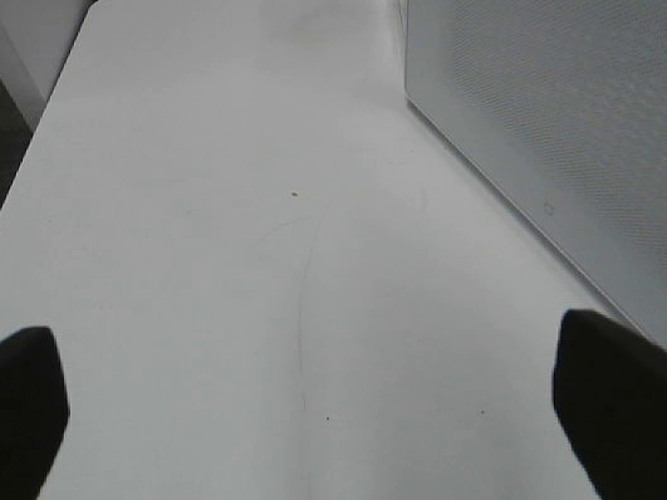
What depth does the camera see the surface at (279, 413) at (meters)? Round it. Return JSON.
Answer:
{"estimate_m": 0.38}
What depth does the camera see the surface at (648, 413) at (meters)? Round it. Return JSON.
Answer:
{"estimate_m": 0.10}
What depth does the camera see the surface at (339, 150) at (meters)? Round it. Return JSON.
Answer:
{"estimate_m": 0.52}
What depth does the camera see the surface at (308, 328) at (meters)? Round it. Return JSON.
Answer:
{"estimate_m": 0.42}
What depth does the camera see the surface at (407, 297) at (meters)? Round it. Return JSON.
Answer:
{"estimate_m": 0.43}
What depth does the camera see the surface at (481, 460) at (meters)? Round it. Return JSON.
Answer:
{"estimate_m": 0.36}
